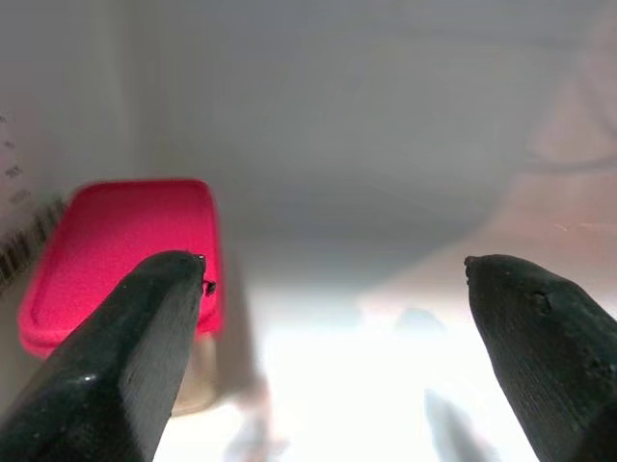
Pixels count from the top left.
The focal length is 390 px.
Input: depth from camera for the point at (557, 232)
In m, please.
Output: Roughly 0.282 meters.
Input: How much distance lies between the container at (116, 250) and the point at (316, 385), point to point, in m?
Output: Roughly 0.105 meters.
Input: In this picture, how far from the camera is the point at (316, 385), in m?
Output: Roughly 0.180 meters.
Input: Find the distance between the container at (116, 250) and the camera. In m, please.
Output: Roughly 0.141 meters.
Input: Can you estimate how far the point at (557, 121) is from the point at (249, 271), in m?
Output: Roughly 0.227 meters.
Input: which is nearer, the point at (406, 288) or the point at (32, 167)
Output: The point at (32, 167).
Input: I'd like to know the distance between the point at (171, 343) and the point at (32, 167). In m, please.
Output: Roughly 0.146 meters.
